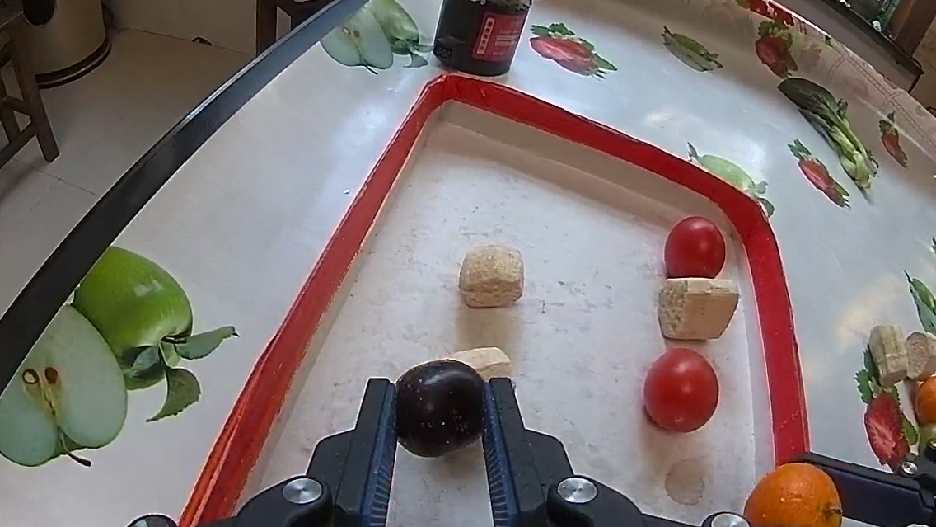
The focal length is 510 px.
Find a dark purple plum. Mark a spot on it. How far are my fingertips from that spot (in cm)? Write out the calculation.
Where the fingertips would meet: pixel (435, 394), depth ≈ 13.1 cm
Dark purple plum: pixel (440, 423), depth ≈ 11.7 cm
Forward = object depth - fingertip depth = 11.7 - 13.1 = -1.4 cm
Right of the fingertips ≈ 0.1 cm
Down from the fingertips ≈ 0.4 cm
Total distance = √(forward² + right² + down²) = √((-1.4)² + 0.1² + 0.4²) = 1.5 cm
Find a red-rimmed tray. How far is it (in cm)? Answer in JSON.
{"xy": [315, 283], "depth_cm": 16.5}
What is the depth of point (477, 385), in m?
0.124
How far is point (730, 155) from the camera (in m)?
0.346
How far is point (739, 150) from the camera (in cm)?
35.5
